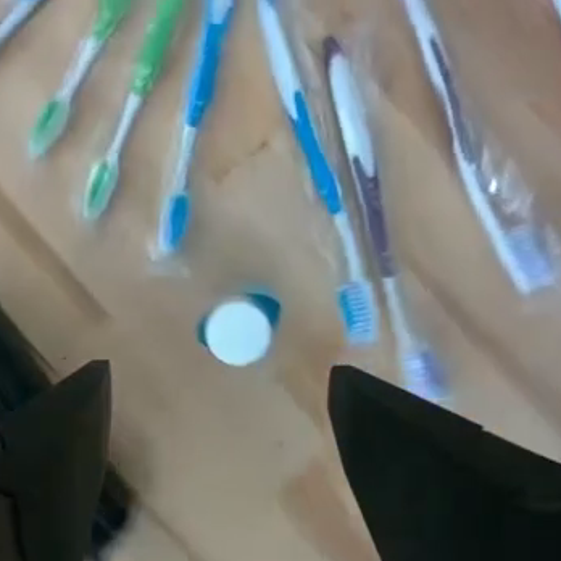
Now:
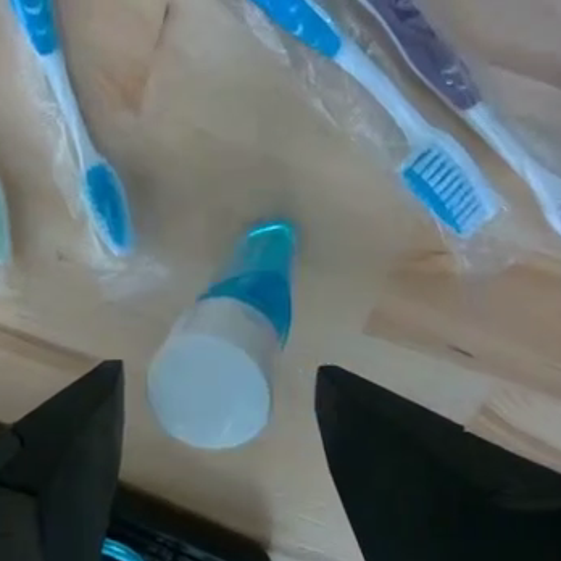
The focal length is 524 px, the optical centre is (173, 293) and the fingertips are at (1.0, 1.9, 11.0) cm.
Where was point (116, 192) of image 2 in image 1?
[185, 216]
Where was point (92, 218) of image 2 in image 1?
[165, 222]
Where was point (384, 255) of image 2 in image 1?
[307, 334]
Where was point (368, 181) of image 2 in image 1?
[320, 286]
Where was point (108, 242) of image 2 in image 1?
[164, 240]
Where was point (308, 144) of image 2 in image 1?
[300, 251]
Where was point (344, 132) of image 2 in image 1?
[320, 254]
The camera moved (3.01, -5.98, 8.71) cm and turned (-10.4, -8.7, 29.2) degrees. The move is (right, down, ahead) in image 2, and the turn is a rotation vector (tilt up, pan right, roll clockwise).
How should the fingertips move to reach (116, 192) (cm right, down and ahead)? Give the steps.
Match in image 1: (185, 216)
Lens distortion: small
Corrected for the turn = (185, 216) rotated by (10.4, 8.7, -29.2) degrees = (198, 102)
Disparity in y = 102 - 192 = -90 px
Pixels from centre = 102 - 293 = -191 px
Depth = (focal length · move down - pixels from centre · move ahead) / disparity = (524 · (-5.98) - (-191) · 8.71) / (-90) = (-3133.52 - (-1663.61)) / (-90) = -1469.91 / (-90) = 16.3 cm
Right of the camera = (x - centre x) · depth / focal length = (116 - 173) · 16.3 / 524 = -1.8 cm
Down from the camera = (y - centre y) · depth / focal length = (192 - 293) · 16.3 / 524 = -3.1 cm
From the fingertips = (right, down, depth) - fingertips = (-1.8, -3.1, 16.3) - (1.0, 1.9, 11.0) = (-2.8, -5.0, 5.3) cm
Between the fingers? no
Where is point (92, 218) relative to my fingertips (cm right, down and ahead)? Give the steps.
Match in image 1: (165, 222)
Lens distortion: small
Corrected for the turn = (165, 222) rotated by (10.4, 8.7, -29.2) degrees = (183, 119)
Disparity in y = 119 - 218 = -99 px
Pixels from centre = 119 - 293 = -174 px
Depth = (focal length · move down - pixels from centre · move ahead) / disparity = (524 · (-5.98) - (-174) · 8.71) / (-99) = (-3133.52 - (-1515.54)) / (-99) = -1617.98 / (-99) = 16.3 cm
Right of the camera = (x - centre x) · depth / focal length = (92 - 173) · 16.3 / 524 = -2.5 cm
Down from the camera = (y - centre y) · depth / focal length = (218 - 293) · 16.3 / 524 = -2.3 cm
From the fingertips = (right, down, depth) - fingertips = (-2.5, -2.3, 16.3) - (1.0, 1.9, 11.0) = (-3.5, -4.2, 5.3) cm
Between the fingers? no
